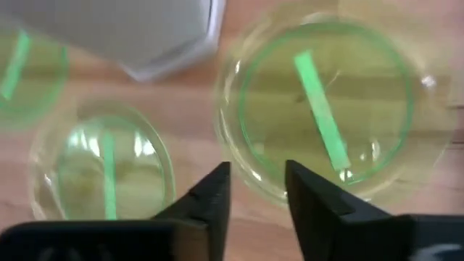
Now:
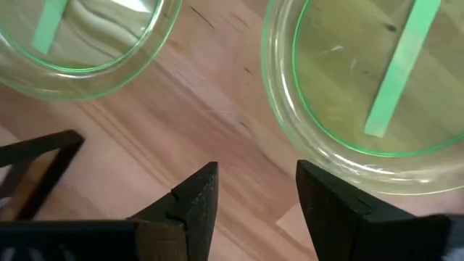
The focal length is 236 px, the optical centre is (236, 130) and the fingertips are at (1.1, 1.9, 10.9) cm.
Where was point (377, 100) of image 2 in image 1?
[326, 145]
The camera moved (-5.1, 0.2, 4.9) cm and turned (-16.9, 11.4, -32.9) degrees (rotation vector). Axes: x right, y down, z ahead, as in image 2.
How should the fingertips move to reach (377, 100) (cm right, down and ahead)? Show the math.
Match in image 1: (326, 145)
Lens distortion: small
With the camera's turn undone = (326, 145) rotated by (16.9, -11.4, 32.9) degrees = (275, 111)
Parallax in x = 275 - 377 = -102 px
Pixels from centre = 275 - 236 = 39 px
Depth = (focal length · move right - pixels from centre · move ahead) / parallax = (236 · (-5.1) - 39 · 4.9) / (-102) = (-1203.6 - 191.1) / (-102) = -1394.7 / (-102) = 13.7 cm
Right of the camera = (x - centre x) · depth / focal length = (377 - 236) · 13.7 / 236 = 8.2 cm
Down from the camera = (y - centre y) · depth / focal length = (100 - 130) · 13.7 / 236 = -1.7 cm
From the fingertips = (right, down, depth) - fingertips = (8.2, -1.7, 13.7) - (1.1, 1.9, 10.9) = (7.1, -3.6, 2.8) cm
Would closing now pinch that exact spot? no
